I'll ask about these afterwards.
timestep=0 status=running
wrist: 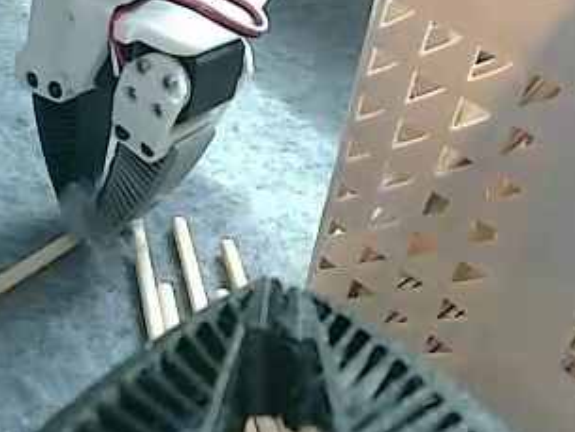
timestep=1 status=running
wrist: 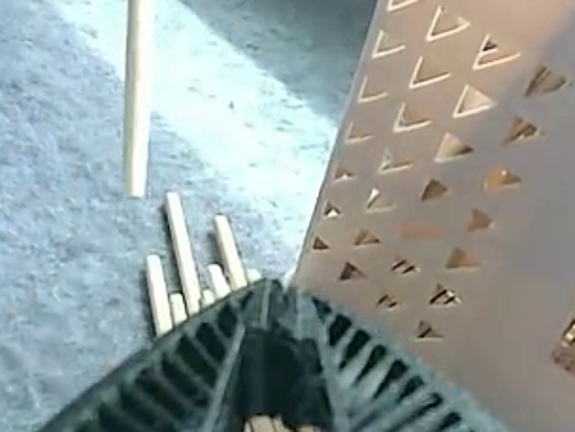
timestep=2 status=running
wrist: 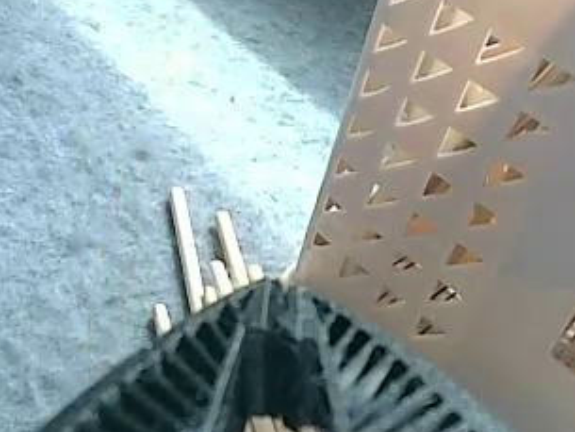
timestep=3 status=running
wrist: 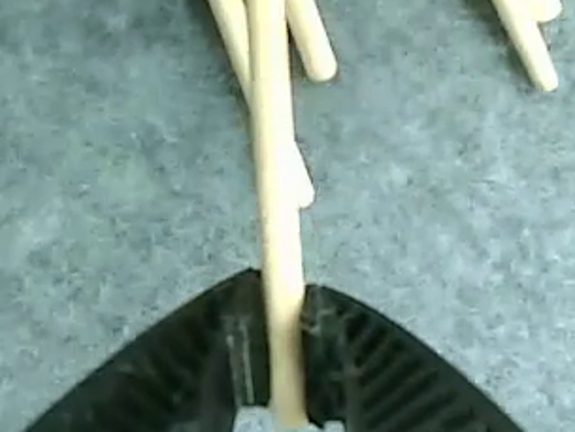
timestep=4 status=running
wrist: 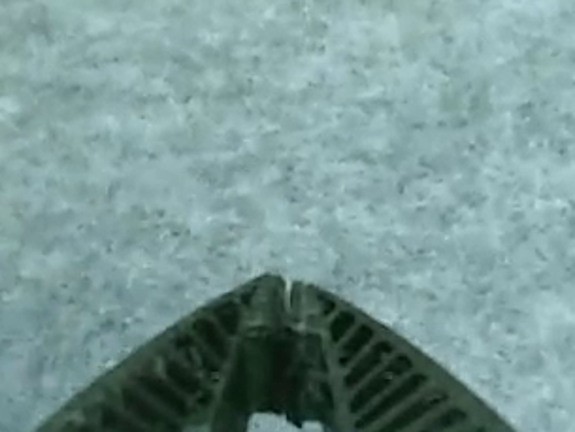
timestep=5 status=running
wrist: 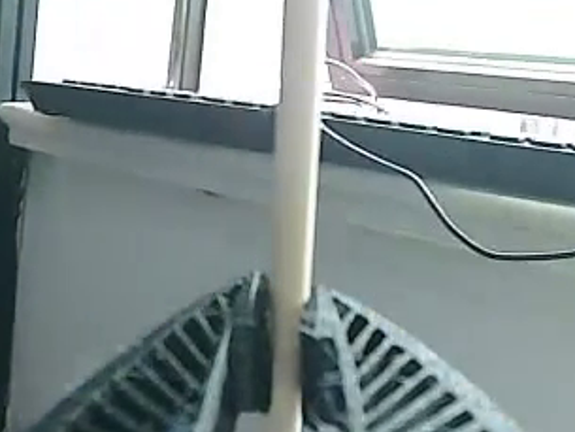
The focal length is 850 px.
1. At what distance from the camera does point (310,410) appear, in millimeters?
about 122 mm
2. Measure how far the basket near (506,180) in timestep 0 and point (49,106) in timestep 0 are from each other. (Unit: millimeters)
about 153 mm
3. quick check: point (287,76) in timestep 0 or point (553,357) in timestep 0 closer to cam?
point (553,357) in timestep 0
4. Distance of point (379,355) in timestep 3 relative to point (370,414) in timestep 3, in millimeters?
about 12 mm
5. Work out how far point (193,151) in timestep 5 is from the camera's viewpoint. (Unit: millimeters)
about 524 mm
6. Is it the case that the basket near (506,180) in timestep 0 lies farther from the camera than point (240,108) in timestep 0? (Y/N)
N
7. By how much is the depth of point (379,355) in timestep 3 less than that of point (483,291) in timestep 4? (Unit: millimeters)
31 mm
